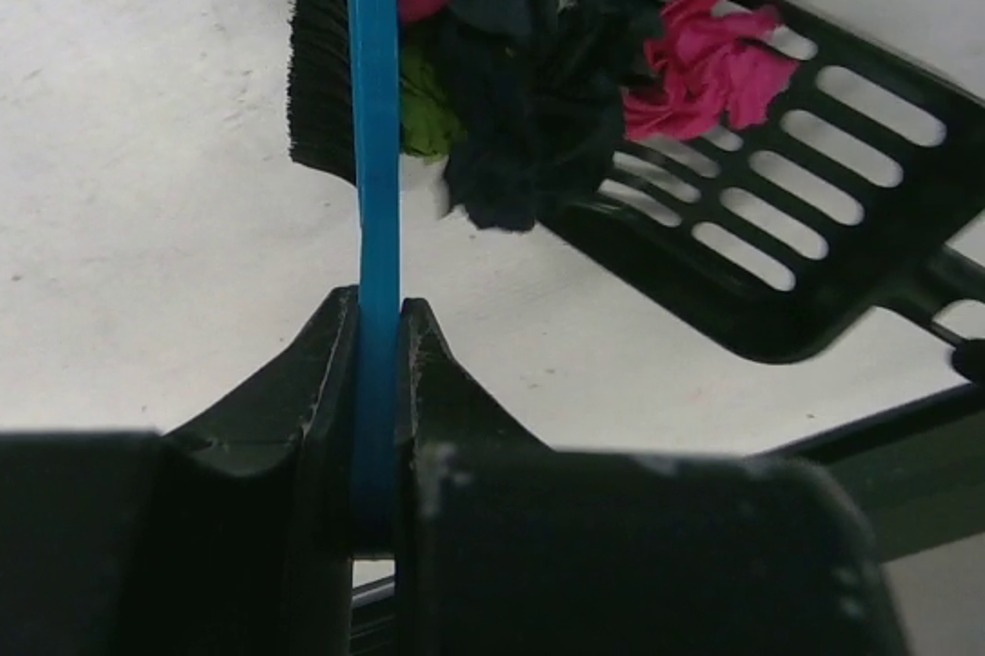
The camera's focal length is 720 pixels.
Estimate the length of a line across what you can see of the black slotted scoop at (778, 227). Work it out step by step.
Physical size ≈ 9.8 cm
Endpoints: (723, 345), (866, 40)
Size in pixels = √((866 - 723)² + (345 - 40)²) = 337 px
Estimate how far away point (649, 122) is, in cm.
21.4
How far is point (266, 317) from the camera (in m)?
0.275
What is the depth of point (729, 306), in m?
0.230
